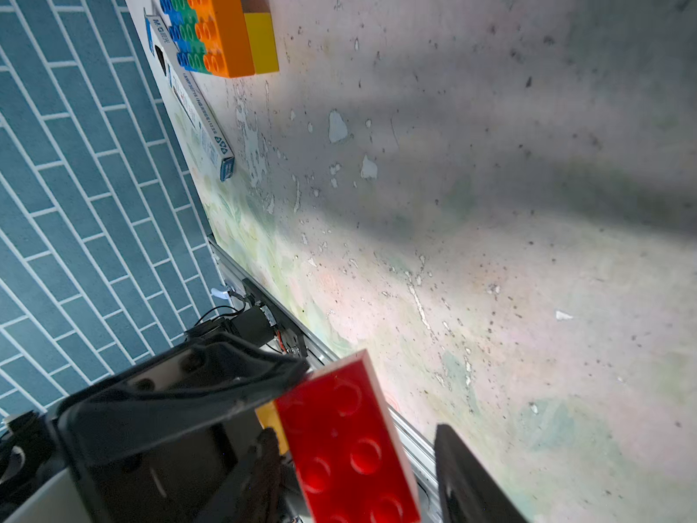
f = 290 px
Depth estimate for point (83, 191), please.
20.9 inches
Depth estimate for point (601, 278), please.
4.5 inches
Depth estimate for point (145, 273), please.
25.1 inches
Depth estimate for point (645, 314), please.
4.2 inches
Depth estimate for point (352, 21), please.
6.2 inches
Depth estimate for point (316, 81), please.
7.8 inches
